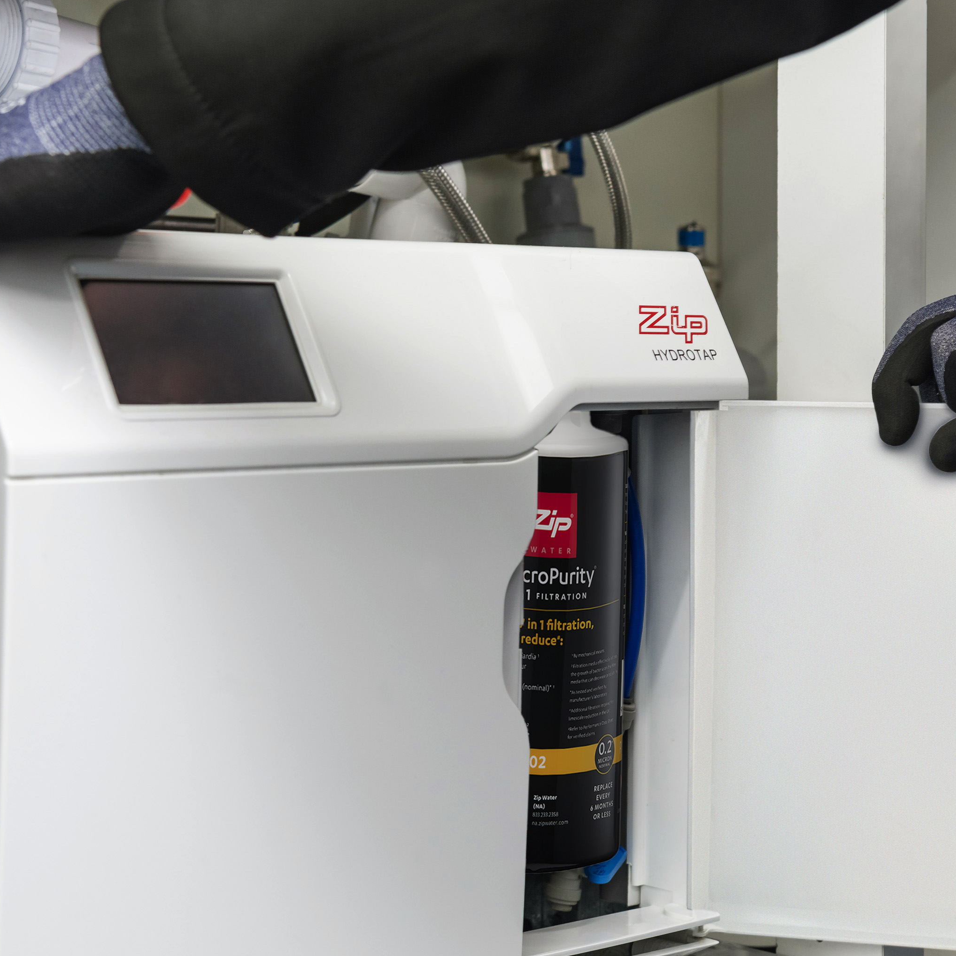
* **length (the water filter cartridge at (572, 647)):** 22.6 cm
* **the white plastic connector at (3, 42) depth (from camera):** 109.5 cm
